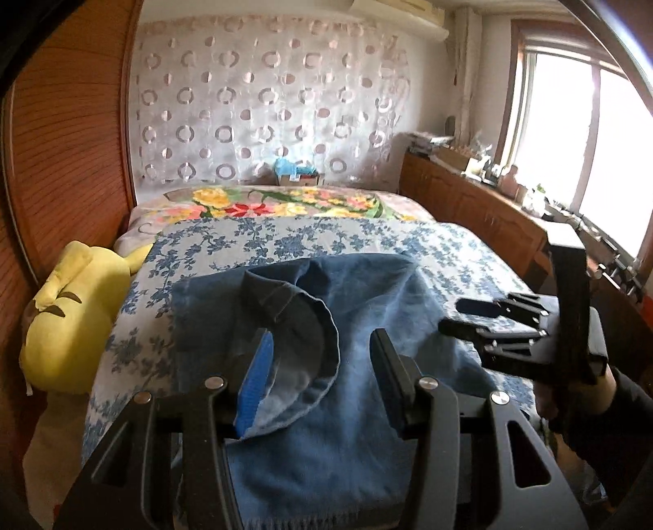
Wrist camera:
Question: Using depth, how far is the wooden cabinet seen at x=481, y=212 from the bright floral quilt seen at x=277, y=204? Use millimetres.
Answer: 1332 mm

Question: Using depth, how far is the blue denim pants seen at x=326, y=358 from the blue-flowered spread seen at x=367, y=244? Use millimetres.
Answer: 277 mm

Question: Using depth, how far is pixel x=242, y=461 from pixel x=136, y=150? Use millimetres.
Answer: 2269 mm

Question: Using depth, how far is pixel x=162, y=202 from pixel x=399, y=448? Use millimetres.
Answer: 1198 mm

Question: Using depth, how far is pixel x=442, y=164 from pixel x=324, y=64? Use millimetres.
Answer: 1255 mm

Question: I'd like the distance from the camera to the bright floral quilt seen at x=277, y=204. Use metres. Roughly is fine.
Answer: 1.17 m

